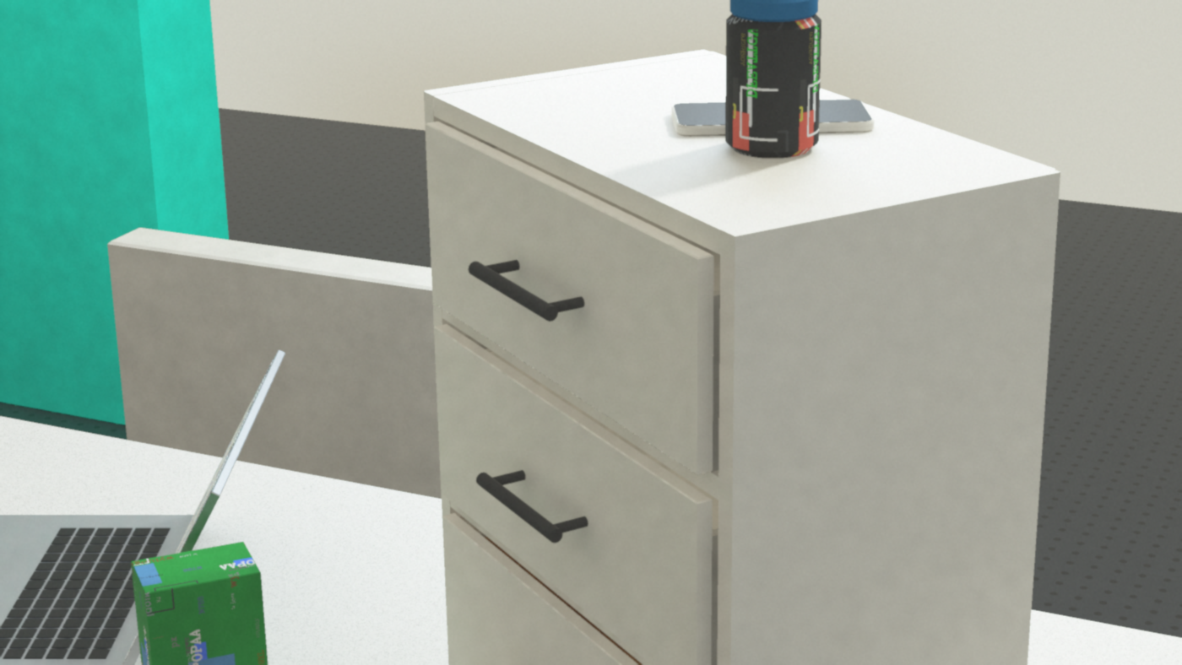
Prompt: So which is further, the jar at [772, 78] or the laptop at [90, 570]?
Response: The laptop

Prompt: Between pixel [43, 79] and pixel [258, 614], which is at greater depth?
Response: Pixel [43, 79]

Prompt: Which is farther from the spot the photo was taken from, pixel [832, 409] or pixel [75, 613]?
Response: Pixel [75, 613]

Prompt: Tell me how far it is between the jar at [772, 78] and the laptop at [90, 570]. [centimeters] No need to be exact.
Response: About 93 cm

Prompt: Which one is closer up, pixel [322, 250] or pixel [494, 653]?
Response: Pixel [494, 653]

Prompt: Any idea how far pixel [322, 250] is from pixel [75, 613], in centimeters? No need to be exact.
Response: About 377 cm

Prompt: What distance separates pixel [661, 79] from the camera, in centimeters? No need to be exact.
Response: About 168 cm

